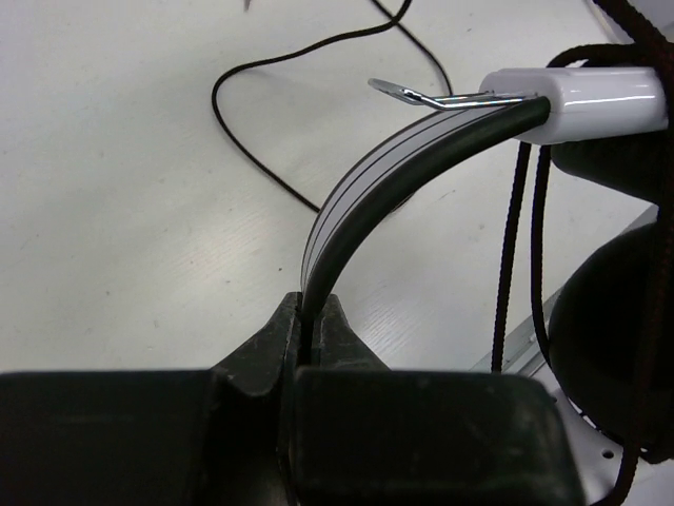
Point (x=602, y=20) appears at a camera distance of 543 millimetres.
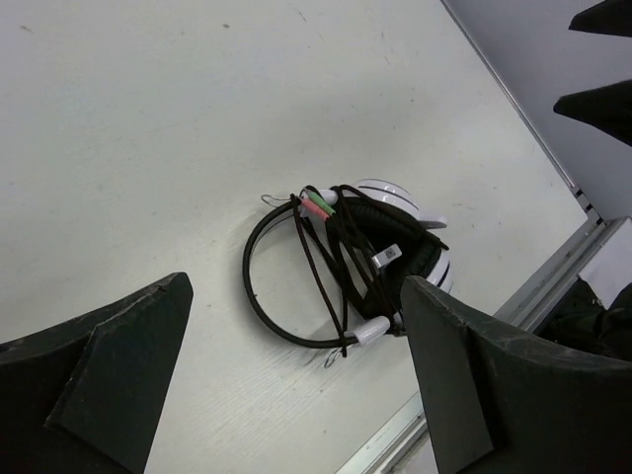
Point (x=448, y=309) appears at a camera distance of 104 millimetres.
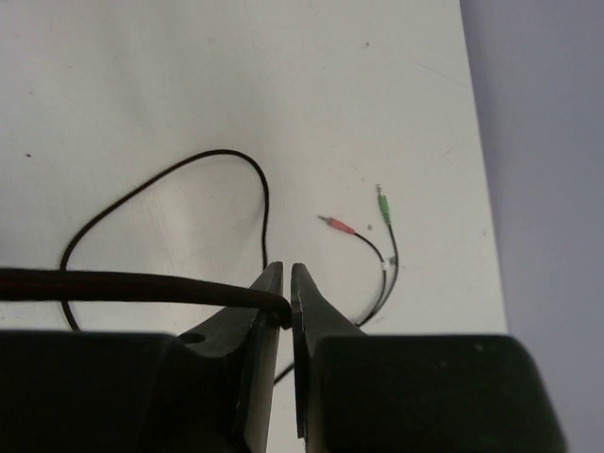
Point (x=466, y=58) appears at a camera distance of 487 millimetres.
